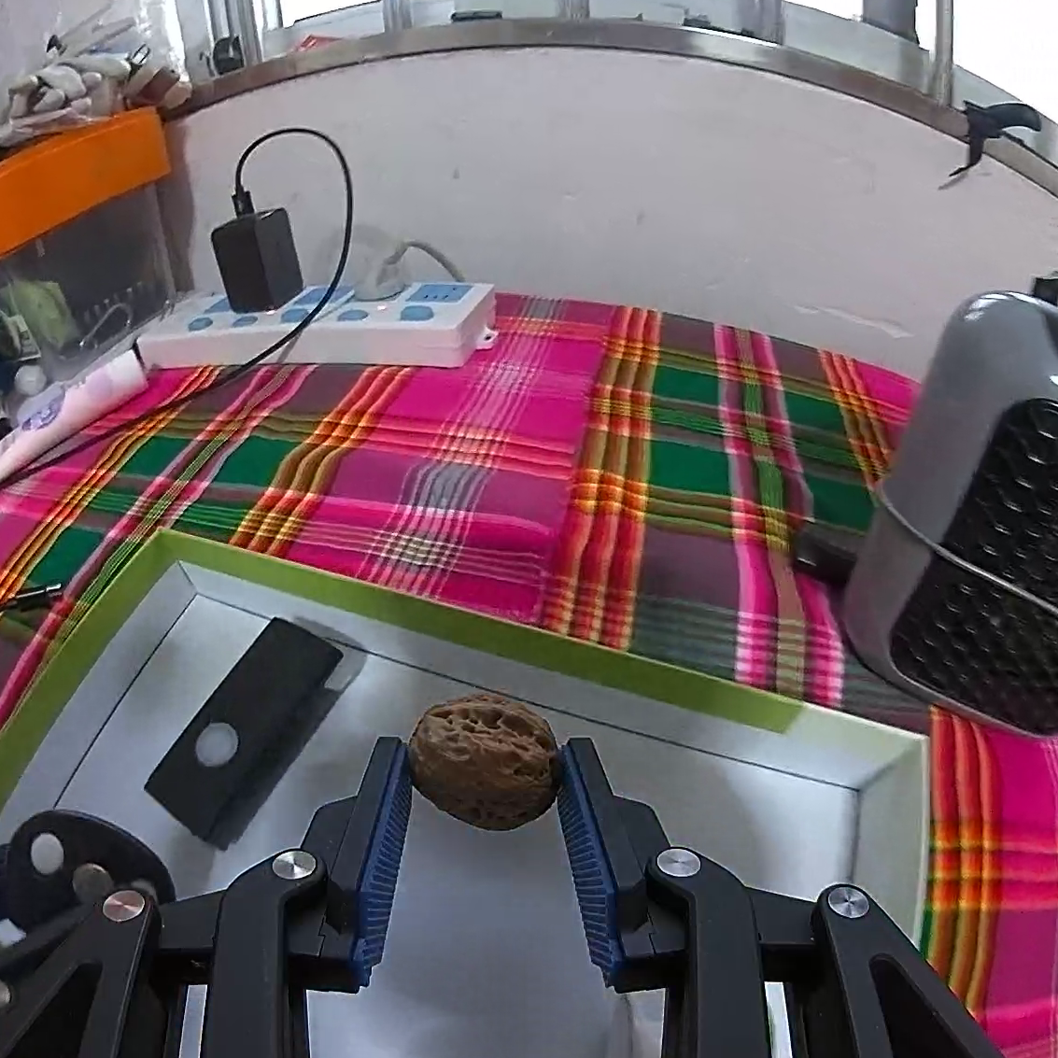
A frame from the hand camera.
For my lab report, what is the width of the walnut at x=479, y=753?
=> Probably around 2.8 cm.
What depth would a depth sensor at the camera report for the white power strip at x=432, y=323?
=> The white power strip at x=432, y=323 sits about 27.9 cm away.
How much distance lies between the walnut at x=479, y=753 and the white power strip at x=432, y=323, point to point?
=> 25.1 cm
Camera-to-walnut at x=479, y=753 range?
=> I'd say 10.5 cm.
